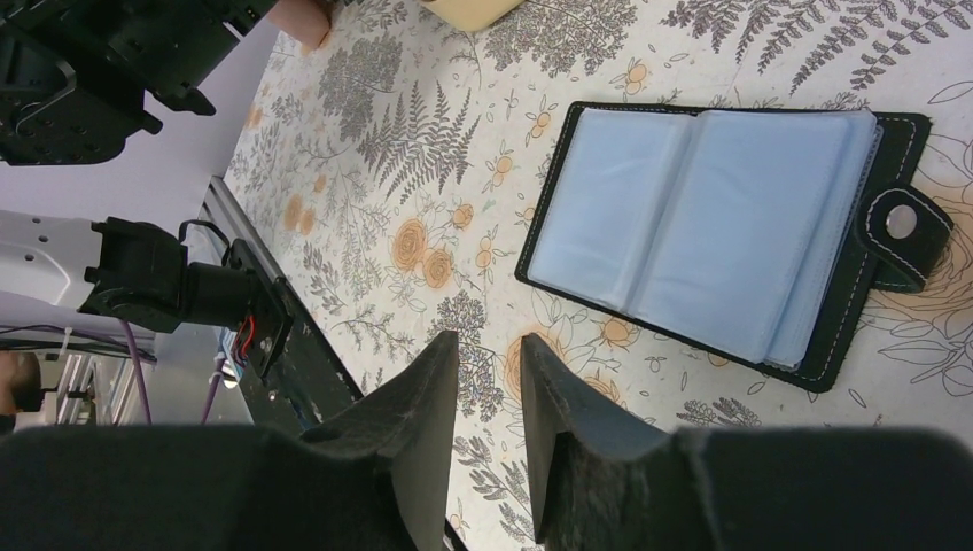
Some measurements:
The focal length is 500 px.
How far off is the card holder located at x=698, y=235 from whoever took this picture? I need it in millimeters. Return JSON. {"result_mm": 208}
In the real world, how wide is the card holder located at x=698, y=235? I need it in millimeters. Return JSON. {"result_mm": 100}
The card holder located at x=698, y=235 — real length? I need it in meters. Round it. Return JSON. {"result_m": 0.17}
